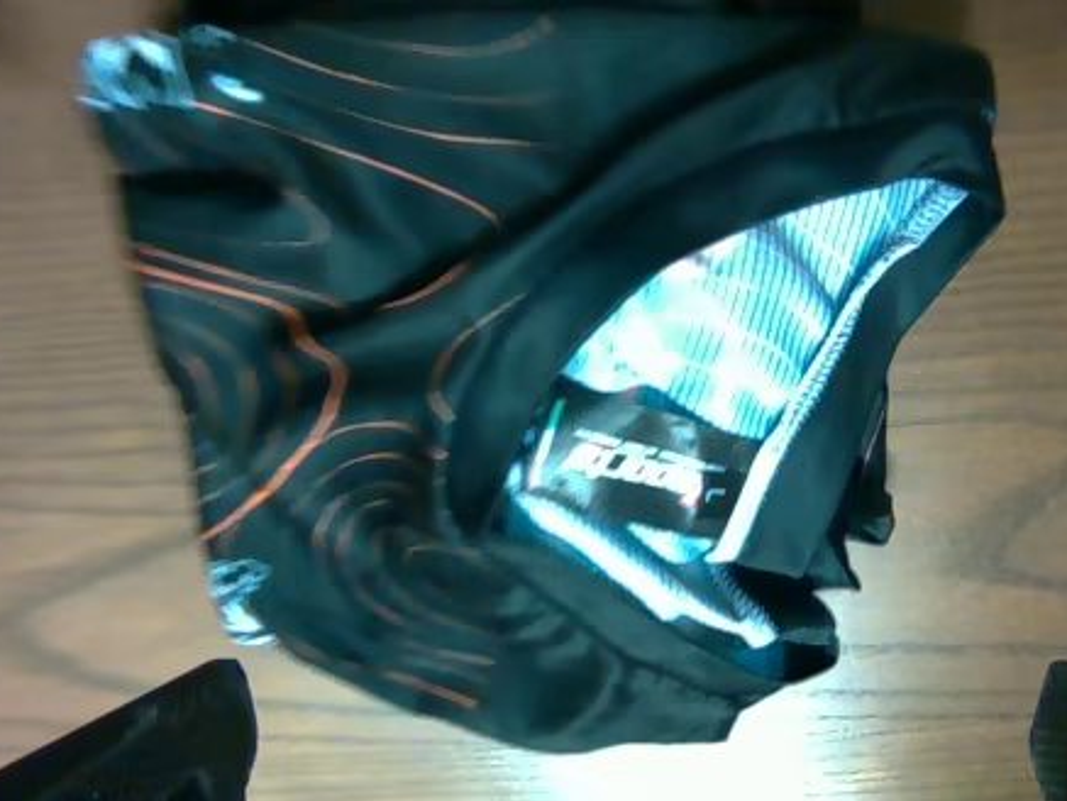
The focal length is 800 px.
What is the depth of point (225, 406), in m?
0.209
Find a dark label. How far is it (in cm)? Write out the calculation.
Position in the image: (628, 460)
Edges: (539, 423), (736, 498)
Size in pixels = √((736 − 539)² + (498 − 423)²) = 211 px
Real size ≈ 5.1 cm
Depth = focal length × real size / size in pixels = 800 × 5.1 / 211 = 19.3 cm
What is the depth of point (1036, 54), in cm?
20.0
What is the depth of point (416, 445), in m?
0.203
